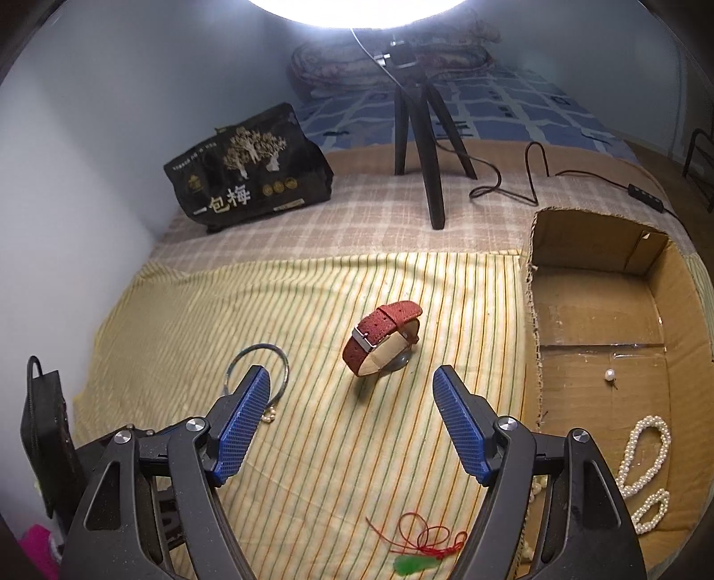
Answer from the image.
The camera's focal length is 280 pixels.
[INFO] distance camera to pixel (321, 532): 5.6 in
[INFO] distant one of pixel (289, 84), pixel (534, 221): pixel (289, 84)
[INFO] pixel (238, 287) camera range: 12.1 in
[INFO] pixel (519, 112) distance from viewpoint: 17.6 in
[INFO] direct distance pixel (289, 84)–pixel (534, 221): 42.3 in
